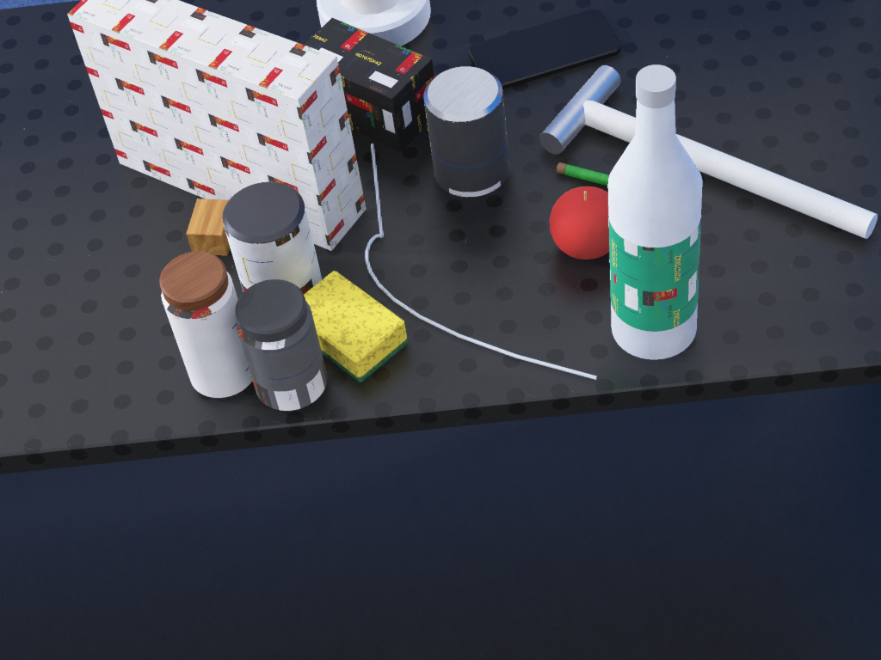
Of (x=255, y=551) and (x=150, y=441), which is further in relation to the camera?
(x=255, y=551)

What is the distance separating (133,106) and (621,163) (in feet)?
1.69

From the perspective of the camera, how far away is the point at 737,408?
223.8 centimetres

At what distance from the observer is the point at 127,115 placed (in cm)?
160.8

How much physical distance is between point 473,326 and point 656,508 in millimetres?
727

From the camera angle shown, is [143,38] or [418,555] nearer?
[143,38]

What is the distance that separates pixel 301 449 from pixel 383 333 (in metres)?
0.82

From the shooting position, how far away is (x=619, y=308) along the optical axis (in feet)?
4.72

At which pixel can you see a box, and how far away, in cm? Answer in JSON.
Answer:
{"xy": [221, 106], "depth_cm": 150.4}

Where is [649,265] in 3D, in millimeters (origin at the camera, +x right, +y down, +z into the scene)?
(173, -53, 1370)

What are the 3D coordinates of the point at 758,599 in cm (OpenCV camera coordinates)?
(39.3, 33.4, 205.7)

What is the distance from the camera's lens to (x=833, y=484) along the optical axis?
2.15 m

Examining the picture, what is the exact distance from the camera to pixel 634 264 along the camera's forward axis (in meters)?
1.38

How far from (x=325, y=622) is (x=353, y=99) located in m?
0.75

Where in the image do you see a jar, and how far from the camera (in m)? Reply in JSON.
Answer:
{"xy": [280, 345], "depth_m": 1.396}

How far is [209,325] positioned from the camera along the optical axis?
4.603ft

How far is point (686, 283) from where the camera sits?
140.1 centimetres

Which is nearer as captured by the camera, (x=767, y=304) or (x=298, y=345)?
(x=298, y=345)

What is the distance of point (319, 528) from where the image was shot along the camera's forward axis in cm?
218.3
